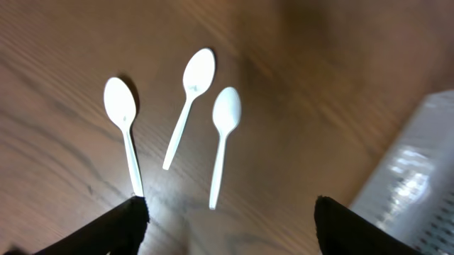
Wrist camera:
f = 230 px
**Report the horizontal and vertical correction that brings the gripper in line with the spoon at (199, 71).
a) 3.8 centimetres to the left and 0.5 centimetres up
b) 3.8 centimetres to the right and 0.5 centimetres up**
a)

**Give me the range from the camera to the white plastic utensil at (228, 103).
a) 31.1 centimetres
b) 6.7 centimetres
c) 14.4 centimetres**
a)

**What is the distance between the camera and the spoon at (199, 71)?
a) 30.3 centimetres
b) 14.5 centimetres**
a)

